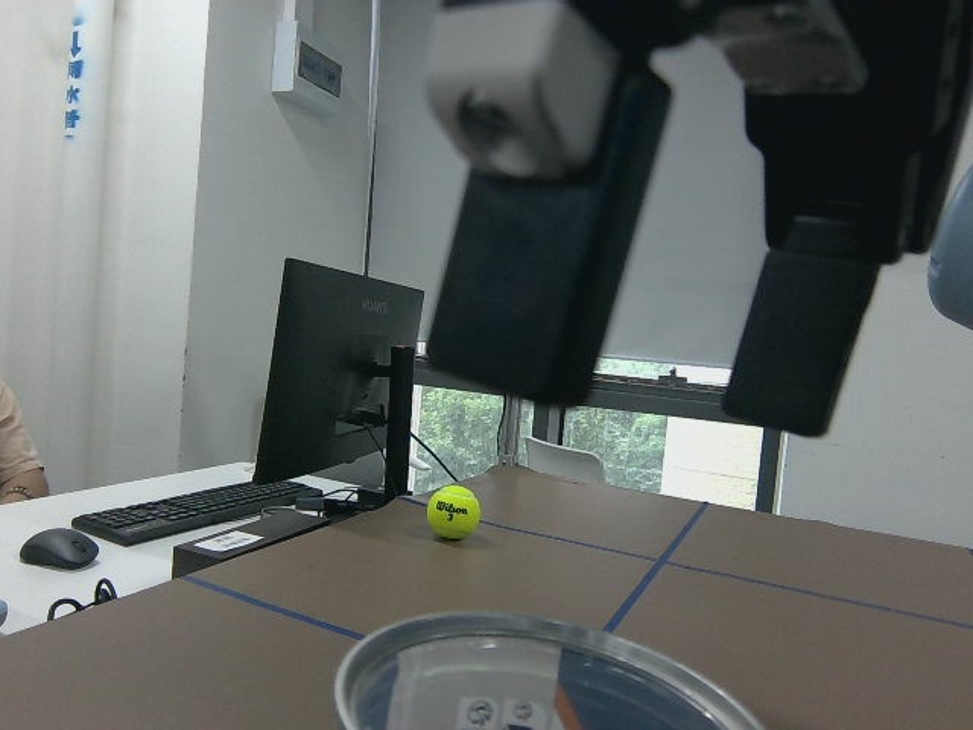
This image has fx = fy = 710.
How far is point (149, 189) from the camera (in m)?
2.278
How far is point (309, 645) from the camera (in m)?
0.586
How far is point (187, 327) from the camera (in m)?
2.222
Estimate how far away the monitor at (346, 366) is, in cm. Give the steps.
Actual size ≈ 31.2 cm
Endpoints: (332, 465), (359, 276)
Apparent size = √((359 − 332)² + (465 − 276)²) = 191 px
Depth = focal length × actual size ÷ apparent size = 710 × 31.2 ÷ 191 = 116.0 cm
